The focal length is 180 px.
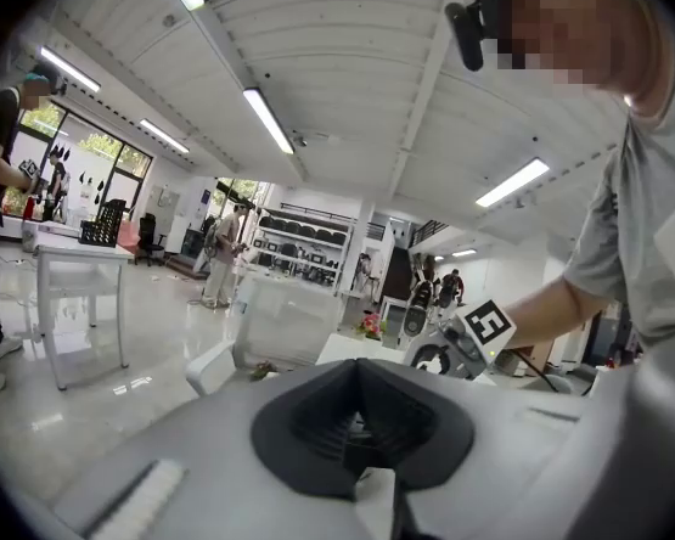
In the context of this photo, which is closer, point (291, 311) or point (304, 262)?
point (291, 311)

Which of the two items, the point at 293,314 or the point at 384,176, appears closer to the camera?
the point at 293,314

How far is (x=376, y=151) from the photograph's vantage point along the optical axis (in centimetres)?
250.6

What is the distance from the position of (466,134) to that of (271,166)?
3.793 metres

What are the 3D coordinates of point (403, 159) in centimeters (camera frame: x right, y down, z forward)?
(88.9, -153.6, 222.4)

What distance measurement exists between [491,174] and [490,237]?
6.935 ft

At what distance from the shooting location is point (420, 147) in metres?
2.097

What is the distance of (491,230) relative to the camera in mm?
3330

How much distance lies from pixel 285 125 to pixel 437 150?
7.419 feet

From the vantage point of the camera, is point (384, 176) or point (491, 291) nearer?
point (384, 176)

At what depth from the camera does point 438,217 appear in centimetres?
354.2

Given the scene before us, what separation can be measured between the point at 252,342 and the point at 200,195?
6.155m

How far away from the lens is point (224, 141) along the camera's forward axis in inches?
117.72

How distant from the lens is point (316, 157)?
10.246ft

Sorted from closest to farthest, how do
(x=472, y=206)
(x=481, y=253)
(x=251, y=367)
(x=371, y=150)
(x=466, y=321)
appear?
(x=466, y=321)
(x=251, y=367)
(x=371, y=150)
(x=472, y=206)
(x=481, y=253)

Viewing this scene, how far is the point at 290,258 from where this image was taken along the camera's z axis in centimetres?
347.1

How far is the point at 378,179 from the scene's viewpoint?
10.899 feet

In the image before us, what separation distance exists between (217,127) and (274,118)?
177.5 centimetres

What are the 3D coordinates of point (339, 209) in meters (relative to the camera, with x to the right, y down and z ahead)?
(0.061, -1.778, 5.255)

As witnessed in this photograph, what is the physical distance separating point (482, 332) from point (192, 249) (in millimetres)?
6740

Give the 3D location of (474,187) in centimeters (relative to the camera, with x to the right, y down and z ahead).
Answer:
(225.7, -138.6, 242.8)

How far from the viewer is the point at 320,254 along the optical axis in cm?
349.5

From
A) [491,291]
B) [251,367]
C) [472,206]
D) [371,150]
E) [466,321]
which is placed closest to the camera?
[466,321]
